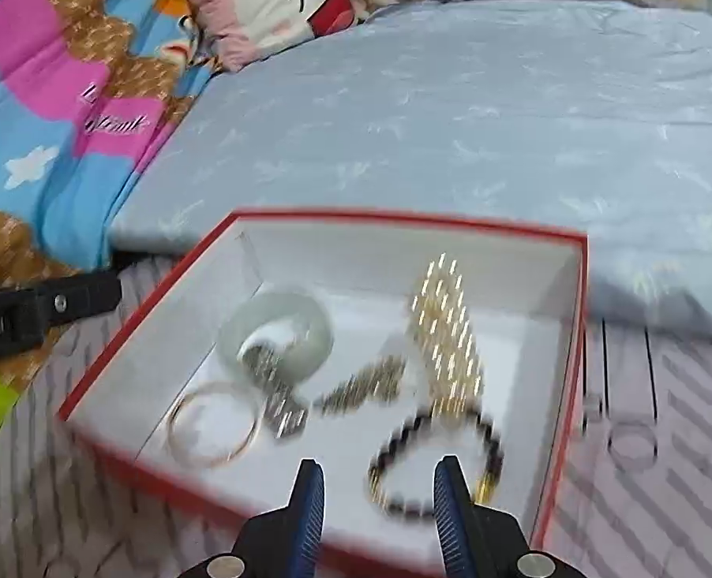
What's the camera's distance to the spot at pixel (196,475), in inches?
10 inches
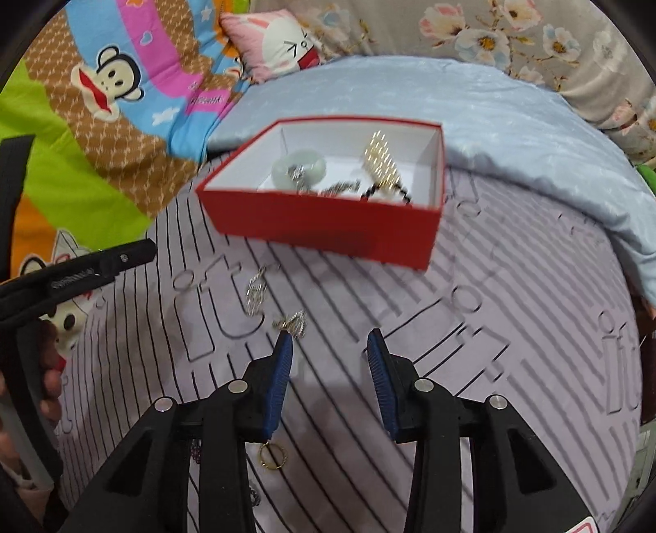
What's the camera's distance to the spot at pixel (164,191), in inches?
16 inches
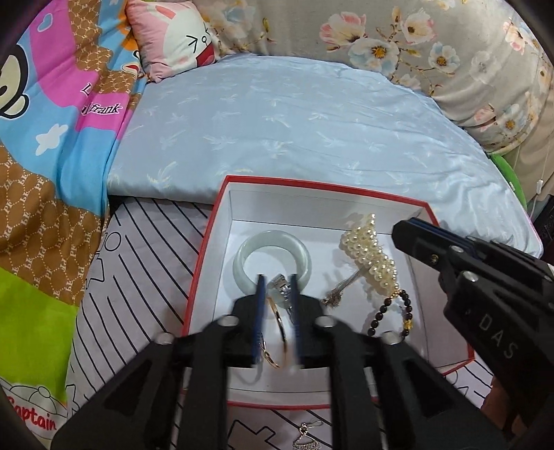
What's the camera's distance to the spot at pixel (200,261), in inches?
6 inches
